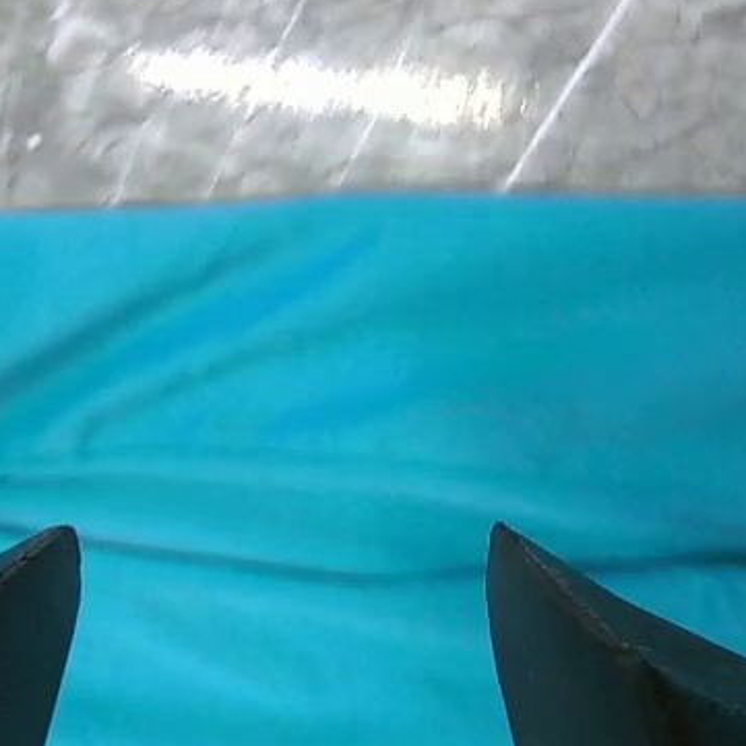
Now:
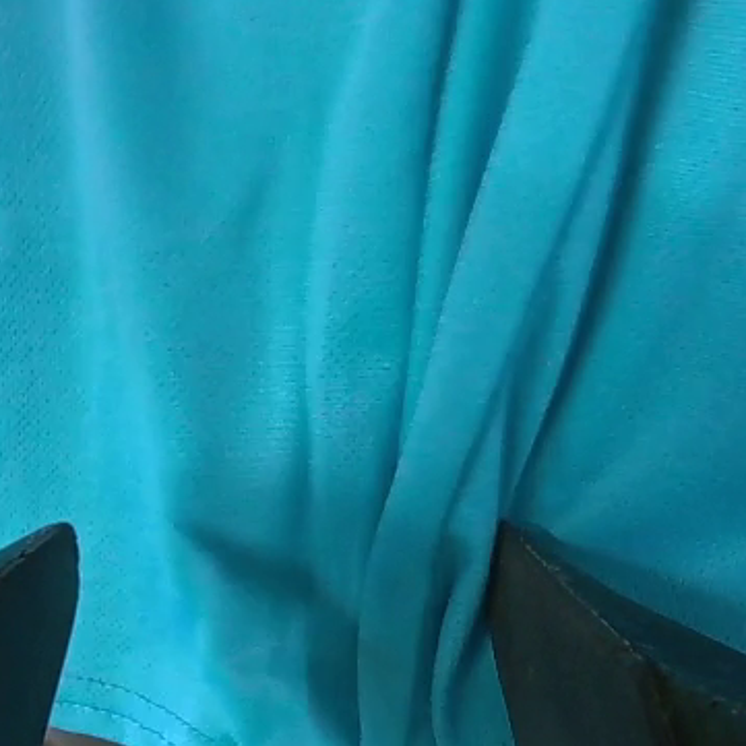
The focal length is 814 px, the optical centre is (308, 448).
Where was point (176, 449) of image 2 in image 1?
out of view
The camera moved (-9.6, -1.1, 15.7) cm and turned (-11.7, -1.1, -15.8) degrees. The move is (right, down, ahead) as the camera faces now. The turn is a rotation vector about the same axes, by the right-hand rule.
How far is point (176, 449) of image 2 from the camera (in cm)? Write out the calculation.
In image 1: out of view, so can't triangulate
Depth by eye ~ 15.8 cm
